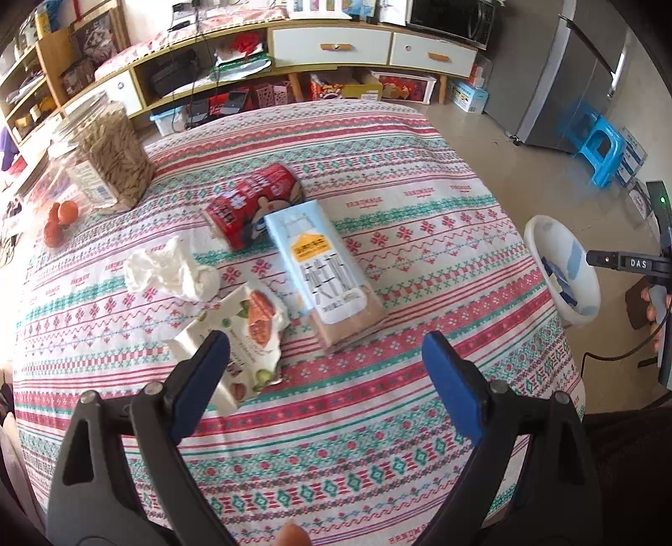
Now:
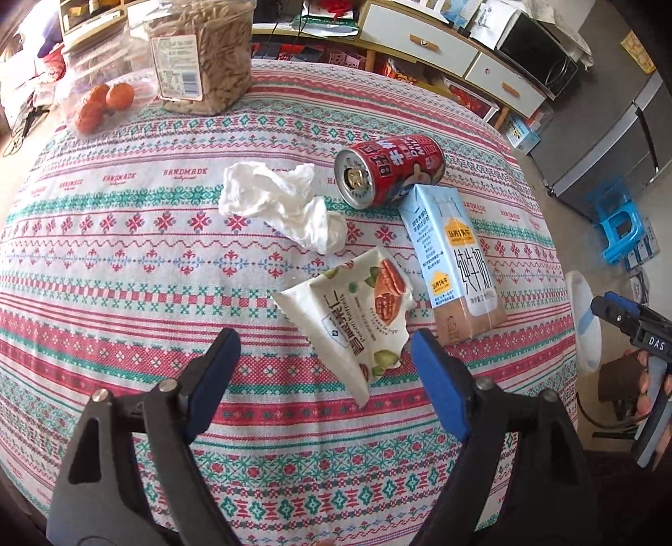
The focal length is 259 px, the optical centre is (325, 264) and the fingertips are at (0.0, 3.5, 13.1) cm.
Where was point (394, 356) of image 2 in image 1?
[270, 373]
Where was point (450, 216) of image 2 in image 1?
[300, 232]
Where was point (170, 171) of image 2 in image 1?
[108, 266]
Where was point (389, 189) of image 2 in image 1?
[240, 231]
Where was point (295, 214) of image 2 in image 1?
[173, 279]
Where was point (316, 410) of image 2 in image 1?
[219, 424]
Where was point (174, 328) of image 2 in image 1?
[125, 377]
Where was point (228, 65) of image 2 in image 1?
[126, 166]
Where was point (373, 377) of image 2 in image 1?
[253, 394]
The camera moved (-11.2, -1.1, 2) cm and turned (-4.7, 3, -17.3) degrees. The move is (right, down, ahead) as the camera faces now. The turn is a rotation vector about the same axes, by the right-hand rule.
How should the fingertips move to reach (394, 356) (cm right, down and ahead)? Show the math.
In image 1: (270, 373)
Lens distortion: too large to triangulate
Estimated depth ≈ 15.3 cm
Right of the camera ≈ 4.4 cm
Down from the camera ≈ 5.8 cm
From the fingertips = (right, down, depth) − fingertips = (4.4, 5.8, 15.3) − (0.0, 3.5, 13.1) = (4.4, 2.3, 2.2) cm
Between the fingers? no
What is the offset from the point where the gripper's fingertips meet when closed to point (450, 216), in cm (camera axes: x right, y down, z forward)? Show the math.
In image 1: (300, 232)
Lens distortion: too large to triangulate
Estimated depth ≈ 17.4 cm
Right of the camera ≈ 9.3 cm
Down from the camera ≈ -3.6 cm
From the fingertips = (right, down, depth) − fingertips = (9.3, -3.6, 17.4) − (0.0, 3.5, 13.1) = (9.3, -7.1, 4.3) cm
Between the fingers? no
